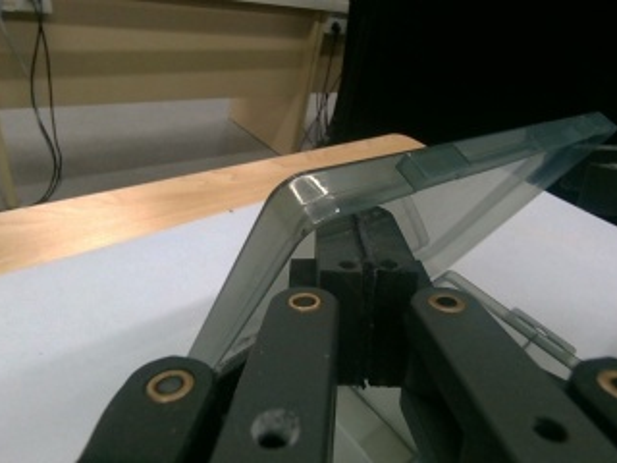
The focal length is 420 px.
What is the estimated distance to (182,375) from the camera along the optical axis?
0.202 ft

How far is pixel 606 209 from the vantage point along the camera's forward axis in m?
0.20

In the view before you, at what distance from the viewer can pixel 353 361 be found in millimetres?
82

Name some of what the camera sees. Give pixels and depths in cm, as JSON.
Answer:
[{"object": "lid", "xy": [436, 182], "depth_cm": 11.0}]

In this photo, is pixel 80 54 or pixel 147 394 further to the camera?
pixel 80 54

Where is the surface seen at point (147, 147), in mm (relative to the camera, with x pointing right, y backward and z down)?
(-727, -1874, -379)

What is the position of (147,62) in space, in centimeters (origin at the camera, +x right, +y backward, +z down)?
(-53.1, -136.3, -55.6)

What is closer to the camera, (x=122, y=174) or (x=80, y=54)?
(x=80, y=54)

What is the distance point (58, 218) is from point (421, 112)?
1.07m

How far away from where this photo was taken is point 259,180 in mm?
462

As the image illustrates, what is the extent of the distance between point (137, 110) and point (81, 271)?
2.15m

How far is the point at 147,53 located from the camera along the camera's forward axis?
52.90 inches

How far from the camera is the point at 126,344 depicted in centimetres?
23.5

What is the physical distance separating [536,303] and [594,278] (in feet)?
0.30

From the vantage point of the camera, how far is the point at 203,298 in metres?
0.28

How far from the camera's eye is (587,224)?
477mm

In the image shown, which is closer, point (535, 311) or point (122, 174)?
point (535, 311)

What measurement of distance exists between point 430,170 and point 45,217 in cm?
34.1
